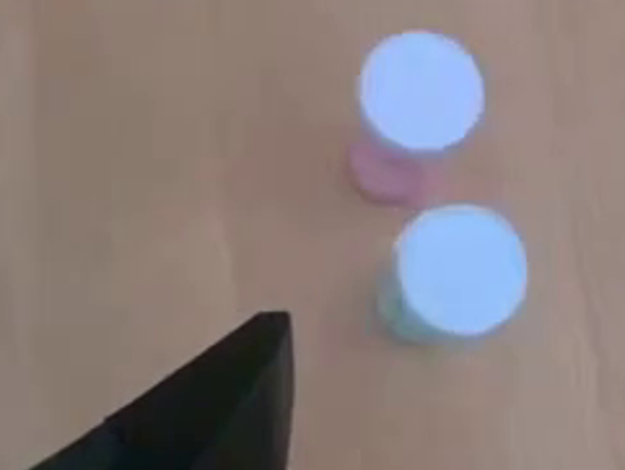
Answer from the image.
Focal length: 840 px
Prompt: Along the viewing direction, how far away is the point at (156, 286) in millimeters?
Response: Roughly 223mm from the viewpoint.

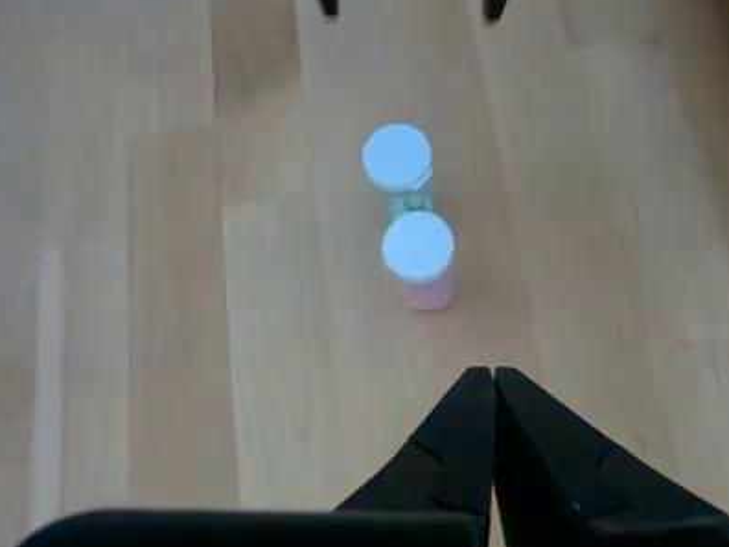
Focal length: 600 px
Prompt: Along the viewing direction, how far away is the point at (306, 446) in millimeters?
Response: Roughly 265mm from the viewpoint.

